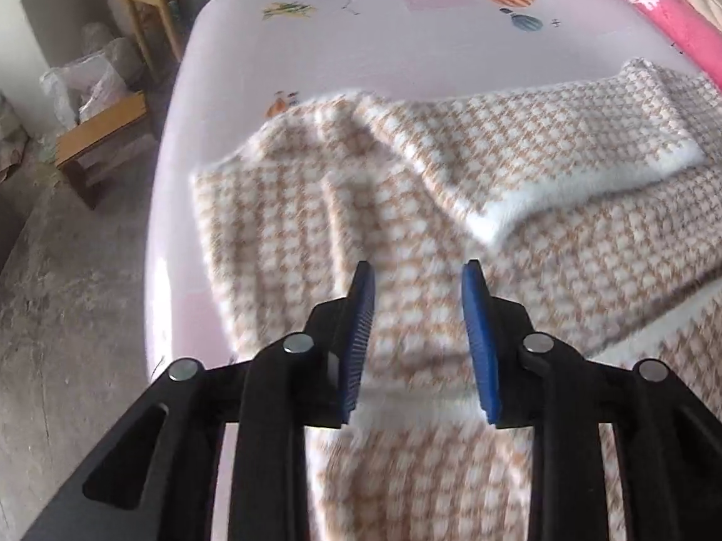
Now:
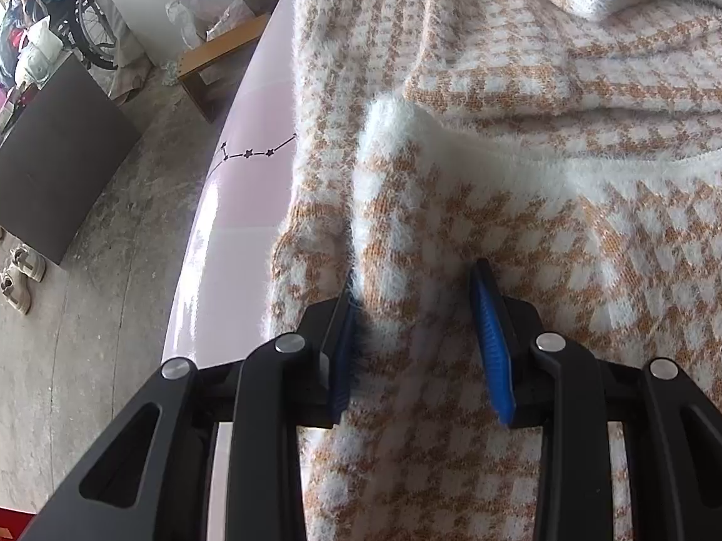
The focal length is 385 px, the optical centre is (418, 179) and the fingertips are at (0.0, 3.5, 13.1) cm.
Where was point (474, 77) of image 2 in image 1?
[395, 339]
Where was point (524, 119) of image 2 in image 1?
[439, 360]
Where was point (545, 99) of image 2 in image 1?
[456, 351]
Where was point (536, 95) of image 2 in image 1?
[448, 349]
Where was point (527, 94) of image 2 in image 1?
[440, 349]
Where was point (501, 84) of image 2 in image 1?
[418, 343]
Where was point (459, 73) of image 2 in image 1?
[380, 332]
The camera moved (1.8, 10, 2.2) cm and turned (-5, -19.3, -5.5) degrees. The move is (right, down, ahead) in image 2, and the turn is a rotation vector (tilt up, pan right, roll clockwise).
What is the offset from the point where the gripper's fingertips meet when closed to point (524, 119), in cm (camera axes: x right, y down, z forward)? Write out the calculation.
Same point in image 1: (439, 360)
Lens distortion: too large to triangulate
Depth by eye ~ 14.4 cm
Right of the camera ~ 4.1 cm
Down from the camera ~ -2.4 cm
Offset = (right, down, depth) - fingertips = (4.1, -2.4, 14.4) - (0.0, 3.5, 13.1) = (4.1, -5.9, 1.3) cm
Between the fingers? no
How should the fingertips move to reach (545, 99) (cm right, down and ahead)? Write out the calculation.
Same point in image 1: (456, 351)
Lens distortion: too large to triangulate
Depth by eye ~ 13.7 cm
Right of the camera ~ 4.8 cm
Down from the camera ~ -3.0 cm
Offset = (right, down, depth) - fingertips = (4.8, -3.0, 13.7) - (0.0, 3.5, 13.1) = (4.8, -6.5, 0.6) cm
Between the fingers? no
